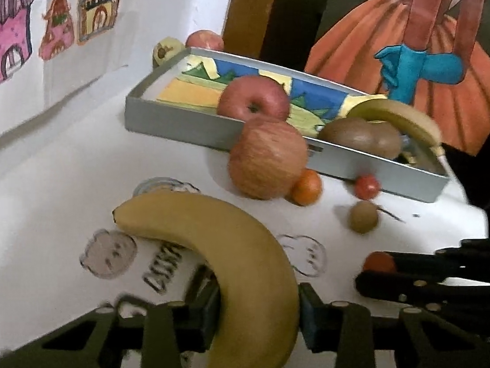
the large mottled red-orange apple at x=268, y=158 width estimate = 54 mm
measured depth of the banana at x=254, y=342 = 124 mm
depth to the grey metal tray at x=423, y=182 = 318 mm
